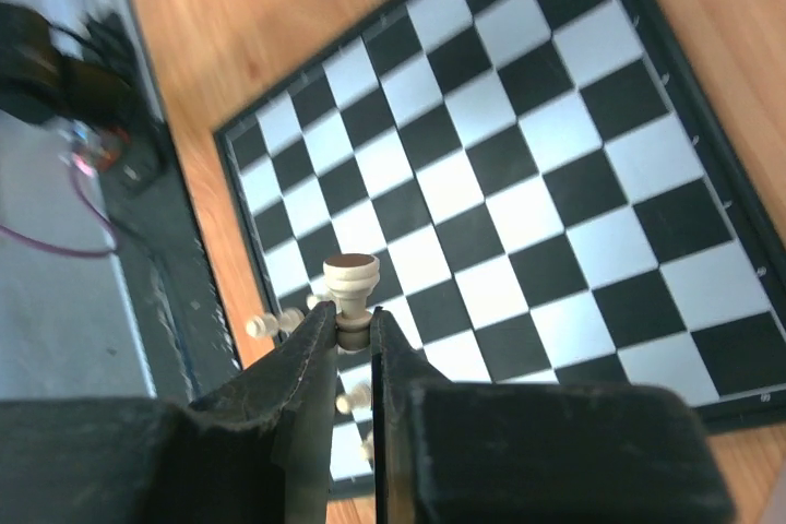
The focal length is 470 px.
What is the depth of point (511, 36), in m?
0.279
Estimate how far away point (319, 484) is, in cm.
9.7
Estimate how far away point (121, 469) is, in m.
0.031
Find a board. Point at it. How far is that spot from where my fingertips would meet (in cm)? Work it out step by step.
Where the fingertips would meet: at (354, 316), depth: about 14.9 cm
Board: at (491, 147), depth: about 28.5 cm
Forward = object depth - fingertip depth = 28.5 - 14.9 = 13.6 cm
Right of the fingertips: about 7.8 cm
Down from the fingertips: about -8.6 cm
Straight-line distance = sqrt(forward^2 + right^2 + down^2) = sqrt(13.6^2 + 7.8^2 + (-8.6)^2) = 17.9 cm
